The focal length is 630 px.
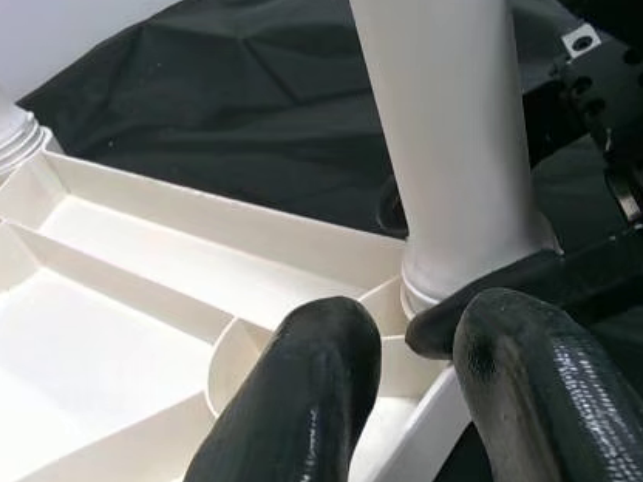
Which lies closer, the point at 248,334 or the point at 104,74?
the point at 248,334

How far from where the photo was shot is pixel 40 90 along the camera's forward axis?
1.644 feet

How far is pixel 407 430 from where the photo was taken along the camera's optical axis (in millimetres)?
164

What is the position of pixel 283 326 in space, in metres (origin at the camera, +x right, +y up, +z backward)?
(-0.005, -0.012, -0.089)

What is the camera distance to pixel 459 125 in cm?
15.7

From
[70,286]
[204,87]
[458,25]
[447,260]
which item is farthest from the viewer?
[204,87]

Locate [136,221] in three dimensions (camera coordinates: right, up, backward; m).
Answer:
(-0.094, 0.009, -0.331)

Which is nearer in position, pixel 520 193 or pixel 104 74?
pixel 520 193

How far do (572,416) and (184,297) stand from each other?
0.21 metres

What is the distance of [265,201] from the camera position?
317 millimetres

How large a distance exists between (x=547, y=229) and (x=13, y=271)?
0.26 meters

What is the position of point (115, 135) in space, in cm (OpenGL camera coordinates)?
(-13.1, 6.7, -41.9)

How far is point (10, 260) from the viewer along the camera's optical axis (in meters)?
0.32

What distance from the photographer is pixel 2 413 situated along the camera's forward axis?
10.23 inches

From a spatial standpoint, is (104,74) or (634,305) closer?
(634,305)

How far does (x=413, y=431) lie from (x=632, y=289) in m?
0.07

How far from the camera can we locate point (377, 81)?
6.36 inches

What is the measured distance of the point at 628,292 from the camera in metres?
0.15

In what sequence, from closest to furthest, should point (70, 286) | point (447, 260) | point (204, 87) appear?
point (447, 260), point (70, 286), point (204, 87)

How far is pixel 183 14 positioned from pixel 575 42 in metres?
0.42

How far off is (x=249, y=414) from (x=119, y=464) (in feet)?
0.51

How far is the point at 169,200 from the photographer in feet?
1.01

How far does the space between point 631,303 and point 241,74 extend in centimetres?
33.5
